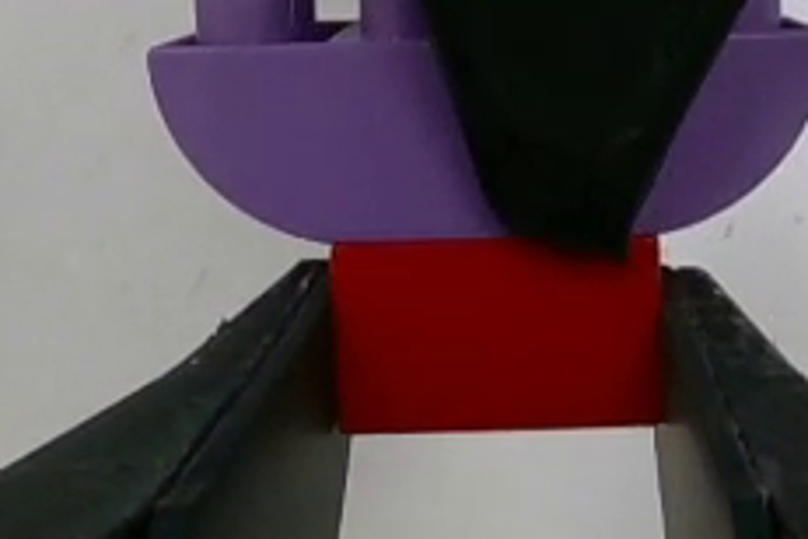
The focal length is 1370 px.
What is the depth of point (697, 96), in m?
0.13
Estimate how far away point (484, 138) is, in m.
0.12
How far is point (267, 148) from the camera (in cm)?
12.9
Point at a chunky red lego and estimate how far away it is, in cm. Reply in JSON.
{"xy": [498, 334], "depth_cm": 13.4}
